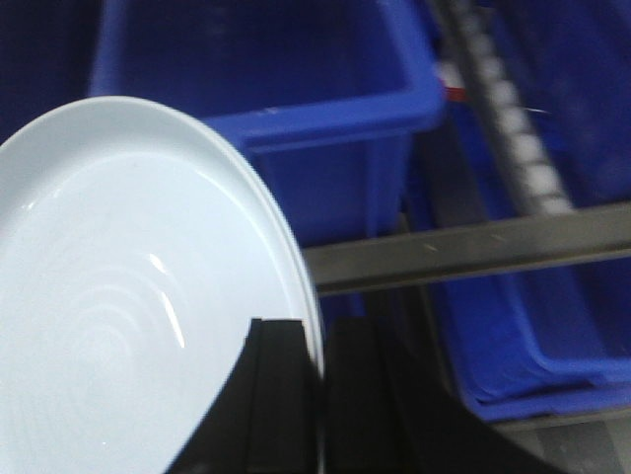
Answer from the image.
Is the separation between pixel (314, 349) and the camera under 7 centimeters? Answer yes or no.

no

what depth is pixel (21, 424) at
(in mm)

Pixel (21, 424) sits about 166 millimeters away.

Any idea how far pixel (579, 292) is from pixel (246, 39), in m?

I get 0.638 meters.

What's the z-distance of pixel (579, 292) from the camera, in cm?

I'd say 79.2 centimeters.

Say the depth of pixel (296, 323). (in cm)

10.8 centimeters from the camera.

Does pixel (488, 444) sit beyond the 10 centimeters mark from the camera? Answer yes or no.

no

